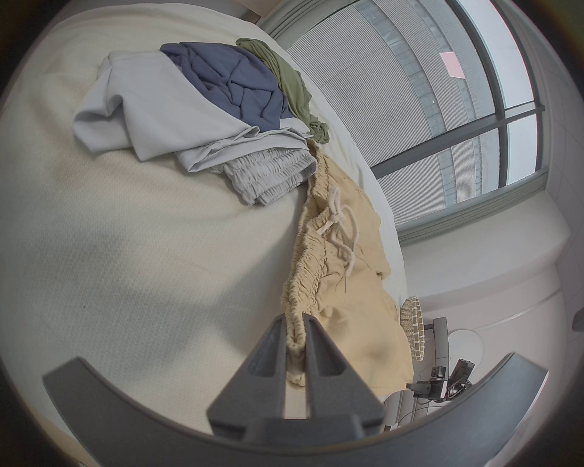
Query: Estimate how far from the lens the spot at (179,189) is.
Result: 10.0 centimeters
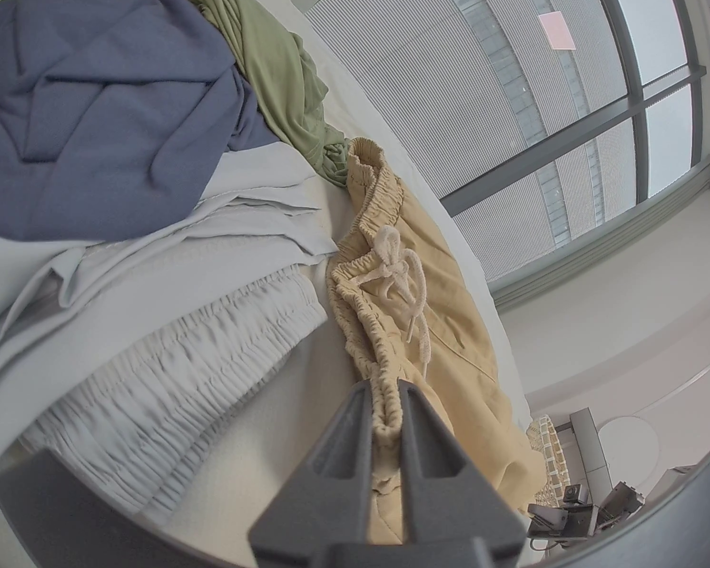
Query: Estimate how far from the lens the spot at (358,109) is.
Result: 53.2 centimeters
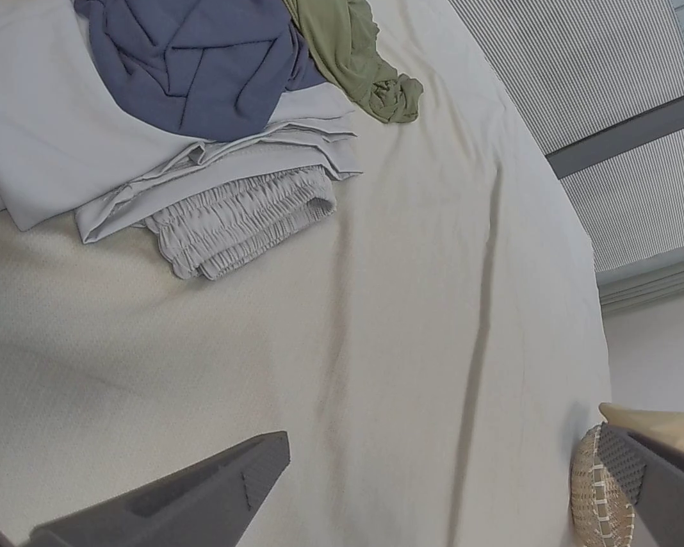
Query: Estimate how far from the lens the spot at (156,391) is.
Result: 17.6 centimeters
